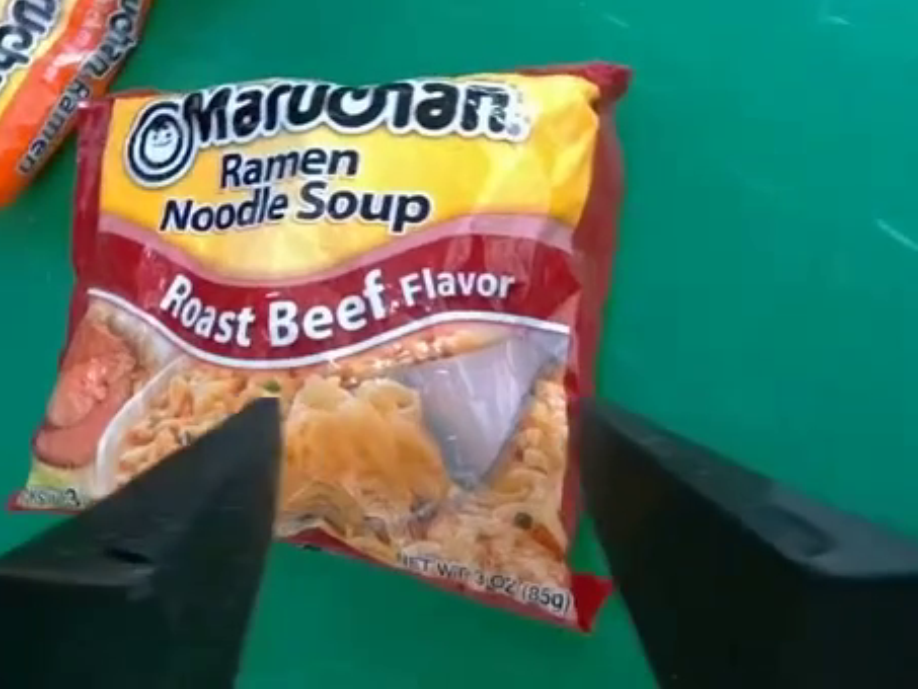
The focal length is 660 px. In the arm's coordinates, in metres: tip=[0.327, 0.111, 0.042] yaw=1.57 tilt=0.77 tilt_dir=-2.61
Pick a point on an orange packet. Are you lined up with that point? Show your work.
Orange packet: pixel (3, 61)
Going straight down, the gripper lands at: (469, 439)
Offset right in the image ~ -0.154 m
Offset up in the image ~ 0.127 m
Image right, in the arm's axes = (cos(yaw), sin(yaw)) = (cos(1.57), sin(1.57)) = (0.001, 1.000)
Image up, in the arm's axes = (-sin(yaw), cos(yaw)) = (-1.000, 0.001)
Move = offset right * image right + offset up * image up = -0.154 * (0.001, 1.000) + 0.127 * (-1.000, 0.001) = (-0.127, -0.154) m
Target = tip + move = (0.327, 0.111) + (-0.127, -0.154) = (0.200, -0.043) m
Distance to move = sqrt((-0.127)**2 + (-0.154)**2) = 0.200 m
Lined up (within 0.02 m)? 0.200 >= 0.02, so no
